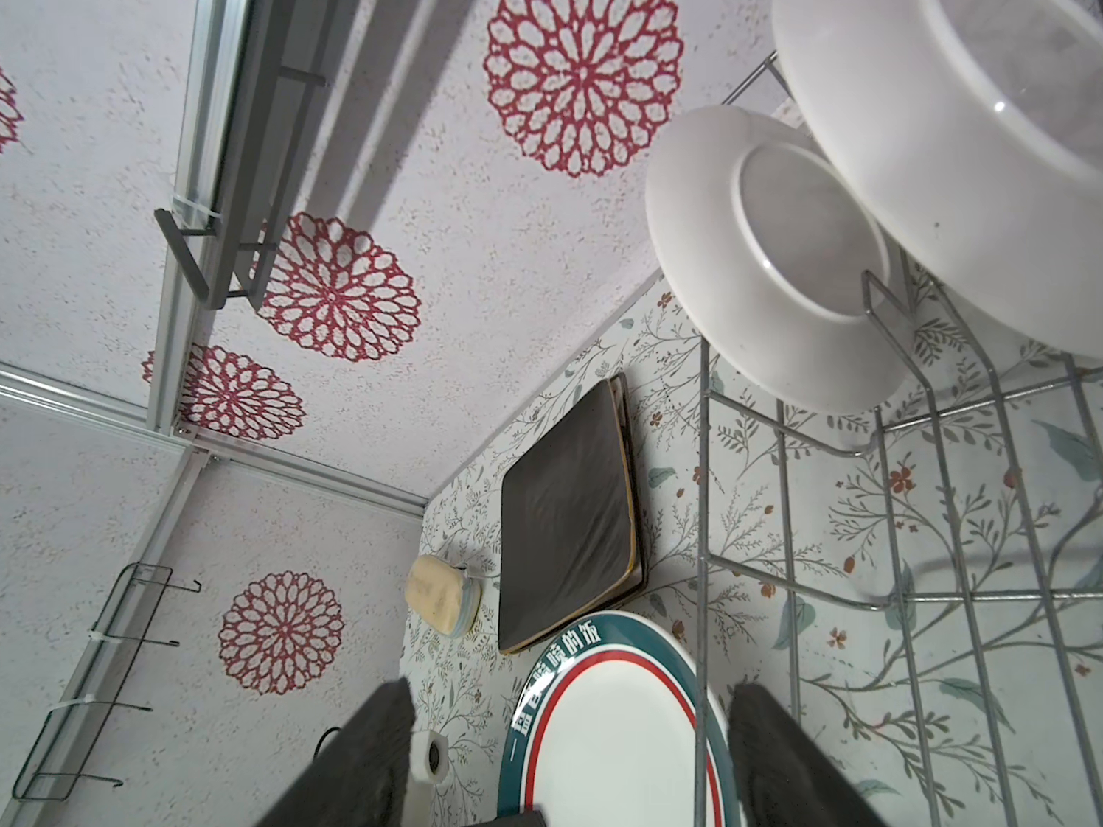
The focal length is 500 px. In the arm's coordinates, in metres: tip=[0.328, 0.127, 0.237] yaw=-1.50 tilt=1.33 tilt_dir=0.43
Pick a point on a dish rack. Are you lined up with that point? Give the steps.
Dish rack: at (1046, 591)
Spot straight below the gripper: (1023, 781)
Error right in the image ~ 0.043 m
Error up in the image ~ 0.053 m
Image right, in the arm's axes = (cos(yaw), sin(yaw)) = (cos(-1.50), sin(-1.50)) = (0.071, -0.997)
Image up, in the arm's axes = (-sin(yaw), cos(yaw)) = (0.997, 0.071)
Move = error right * image right + error up * image up = 0.043 * (0.071, -0.997) + 0.053 * (0.997, 0.071) = (0.056, -0.039) m
Goal = tip + move = (0.328, 0.127) + (0.056, -0.039) = (0.384, 0.088) m
Length of the move = sqrt(0.056**2 + (-0.039)**2) = 0.068 m
Lined up (within 0.02 m)? 0.068 >= 0.02, so no
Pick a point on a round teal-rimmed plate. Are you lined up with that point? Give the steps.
Round teal-rimmed plate: at (599, 747)
Spot straight below the gripper: (1023, 781)
Error right in the image ~ -0.206 m
Error up in the image ~ 0.031 m
Image right, in the arm's axes = (cos(yaw), sin(yaw)) = (cos(-1.50), sin(-1.50)) = (0.071, -0.997)
Image up, in the arm's axes = (-sin(yaw), cos(yaw)) = (0.997, 0.071)
Move = error right * image right + error up * image up = -0.206 * (0.071, -0.997) + 0.031 * (0.997, 0.071) = (0.016, 0.208) m
Goal = tip + move = (0.328, 0.127) + (0.016, 0.208) = (0.344, 0.335) m
Length of the move = sqrt(0.016**2 + 0.208**2) = 0.209 m
Lined up (within 0.02 m)? 0.209 >= 0.02, so no
